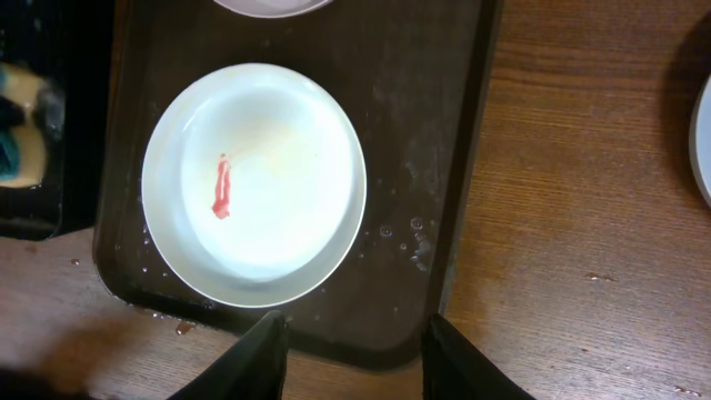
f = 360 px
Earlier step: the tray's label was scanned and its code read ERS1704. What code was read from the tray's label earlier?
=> ERS1704
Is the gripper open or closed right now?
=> Open
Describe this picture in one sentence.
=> A white plate with a red smear sits on a dark tray on a wooden table, with other white dishes and a black container partly in view and two black gripper fingers at the bottom.
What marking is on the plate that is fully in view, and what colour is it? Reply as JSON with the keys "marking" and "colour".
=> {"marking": "smear", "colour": "red"}
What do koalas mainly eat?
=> Koalas mainly eat eucalyptus leaves.
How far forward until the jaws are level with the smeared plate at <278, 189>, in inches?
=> 7.8 inches
